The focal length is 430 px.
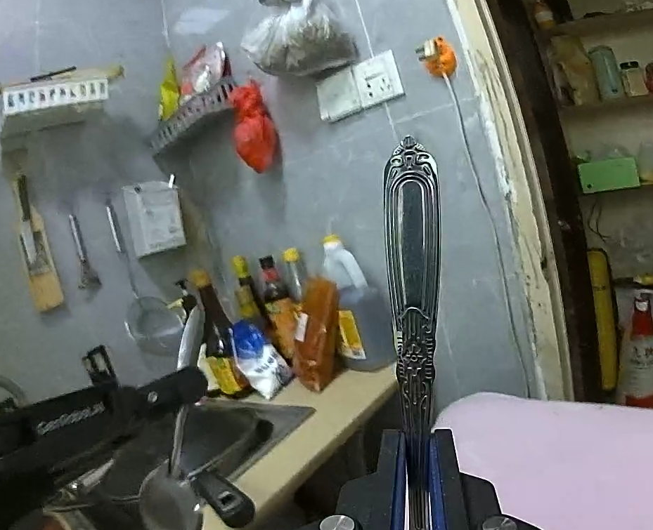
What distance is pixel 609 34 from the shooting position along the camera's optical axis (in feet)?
4.622

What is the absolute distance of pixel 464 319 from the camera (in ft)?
2.416

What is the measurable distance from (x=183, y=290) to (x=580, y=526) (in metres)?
0.848

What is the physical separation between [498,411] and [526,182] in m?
0.366

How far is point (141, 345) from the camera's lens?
0.904 meters

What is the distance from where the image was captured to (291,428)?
2.088ft

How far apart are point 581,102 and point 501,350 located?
54.95 inches

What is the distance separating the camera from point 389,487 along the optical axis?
0.085m

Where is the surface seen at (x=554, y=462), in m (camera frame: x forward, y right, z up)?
(0.340, 0.214, -0.187)

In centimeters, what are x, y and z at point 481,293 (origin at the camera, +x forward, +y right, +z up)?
(70.7, 26.3, -4.6)

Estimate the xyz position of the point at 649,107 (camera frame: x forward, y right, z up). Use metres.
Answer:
(1.385, 1.314, 0.748)

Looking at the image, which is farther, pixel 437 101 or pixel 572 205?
pixel 572 205

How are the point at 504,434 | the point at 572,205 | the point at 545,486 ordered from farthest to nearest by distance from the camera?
the point at 572,205
the point at 504,434
the point at 545,486

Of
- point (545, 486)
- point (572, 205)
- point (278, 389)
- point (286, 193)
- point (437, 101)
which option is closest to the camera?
point (545, 486)

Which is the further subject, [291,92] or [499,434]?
[291,92]

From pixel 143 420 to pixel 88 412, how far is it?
0.051 metres

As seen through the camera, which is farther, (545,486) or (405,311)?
(545,486)

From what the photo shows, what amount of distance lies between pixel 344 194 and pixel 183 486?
0.690 m

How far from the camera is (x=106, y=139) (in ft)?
3.012

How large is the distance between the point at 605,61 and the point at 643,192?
60.4cm

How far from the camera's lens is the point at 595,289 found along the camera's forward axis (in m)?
1.426

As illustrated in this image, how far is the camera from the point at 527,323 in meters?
0.670

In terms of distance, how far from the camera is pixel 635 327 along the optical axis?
1.288 m
